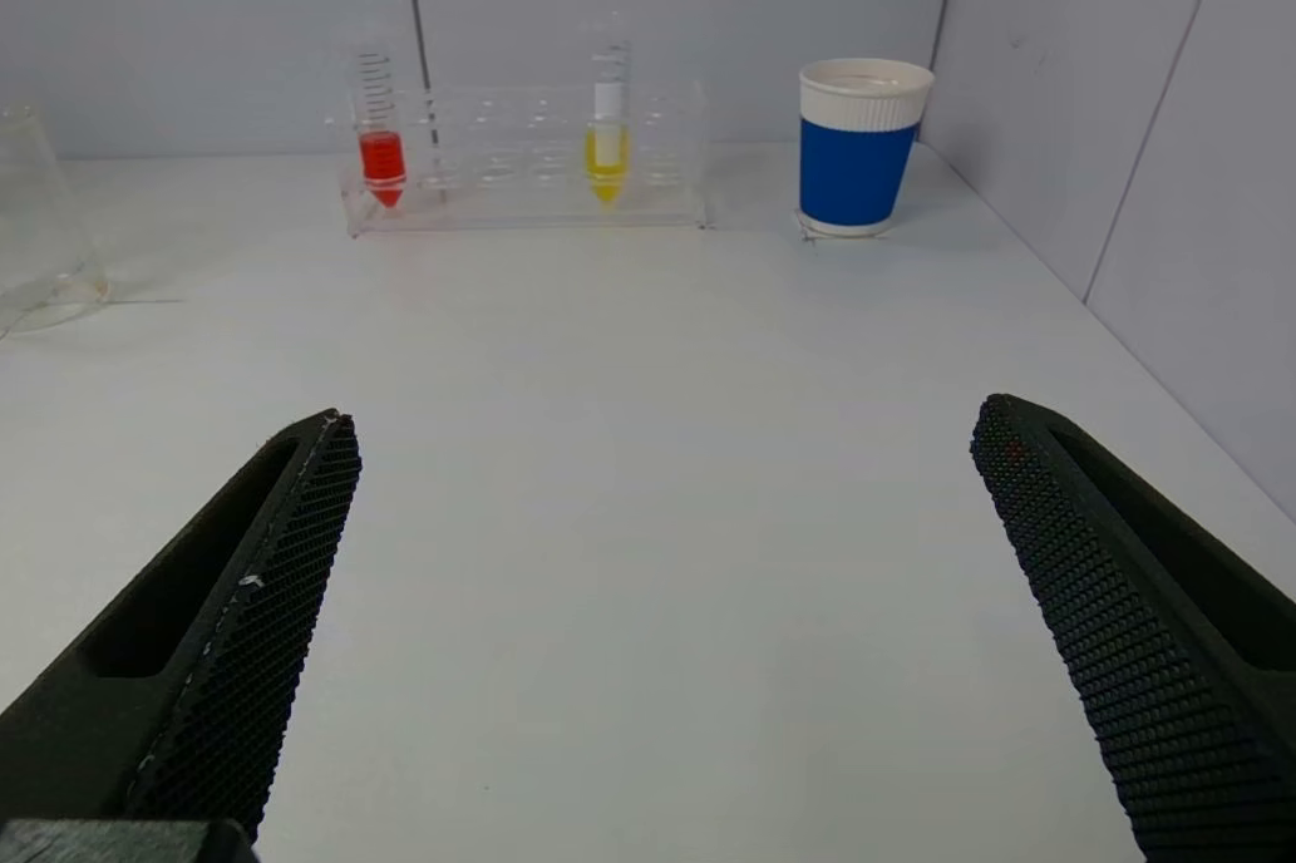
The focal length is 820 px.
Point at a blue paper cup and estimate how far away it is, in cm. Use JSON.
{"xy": [862, 95], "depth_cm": 45.5}
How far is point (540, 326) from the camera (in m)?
0.44
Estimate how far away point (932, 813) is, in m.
0.22
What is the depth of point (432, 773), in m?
0.23
